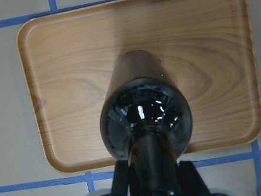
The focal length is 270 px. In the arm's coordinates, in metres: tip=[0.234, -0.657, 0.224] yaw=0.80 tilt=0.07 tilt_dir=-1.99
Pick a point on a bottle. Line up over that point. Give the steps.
Bottle: pixel (147, 121)
Where the gripper would land: (152, 100)
Error right in the image: about -0.005 m
Error up in the image: about 0.027 m, ignoring height (the point only appears below the landing spot because of the viewpoint)
Image right, in the arm's axes = (cos(yaw), sin(yaw)) = (cos(0.80), sin(0.80)) = (0.697, 0.717)
Image up, in the arm's axes = (-sin(yaw), cos(yaw)) = (-0.717, 0.697)
Move = error right * image right + error up * image up = -0.005 * (0.697, 0.717) + 0.027 * (-0.717, 0.697) = (-0.023, 0.015) m
New position = tip + move = (0.234, -0.657) + (-0.023, 0.015) = (0.211, -0.642) m
Length of the move = sqrt((-0.023)^2 + 0.015^2) = 0.027 m
Lined up before the move (within 0.02 m)? 0.027 >= 0.02, so no
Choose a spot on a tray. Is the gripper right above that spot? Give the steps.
Tray: pixel (74, 56)
Where the gripper would land: (152, 100)
Error right in the image: about -0.110 m
Error up in the image: about 0.063 m
Image right, in the arm's axes = (cos(yaw), sin(yaw)) = (cos(0.80), sin(0.80)) = (0.697, 0.717)
Image up, in the arm's axes = (-sin(yaw), cos(yaw)) = (-0.717, 0.697)
Move = error right * image right + error up * image up = -0.110 * (0.697, 0.717) + 0.063 * (-0.717, 0.697) = (-0.122, -0.035) m
New position = tip + move = (0.234, -0.657) + (-0.122, -0.035) = (0.112, -0.692) m
Length of the move = sqrt((-0.122)^2 + (-0.035)^2) = 0.127 m
Lined up (within 0.02 m)? 0.127 >= 0.02, so no
